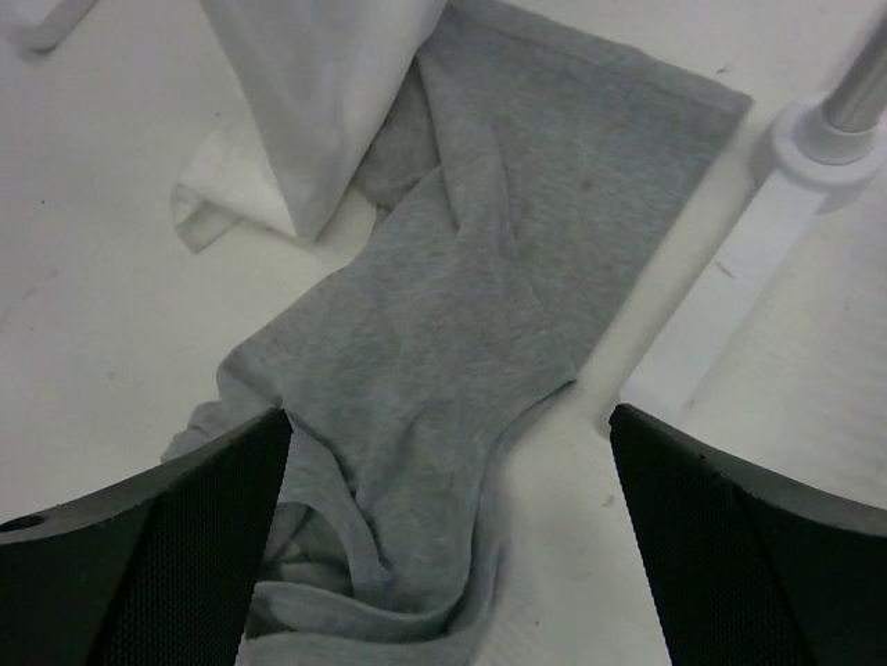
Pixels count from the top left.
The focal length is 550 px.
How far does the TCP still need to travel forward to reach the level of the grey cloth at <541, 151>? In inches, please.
8.4 inches
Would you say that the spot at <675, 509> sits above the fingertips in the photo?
no
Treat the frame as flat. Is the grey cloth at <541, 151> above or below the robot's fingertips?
above
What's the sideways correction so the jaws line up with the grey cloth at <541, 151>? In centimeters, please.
5.3 centimeters right
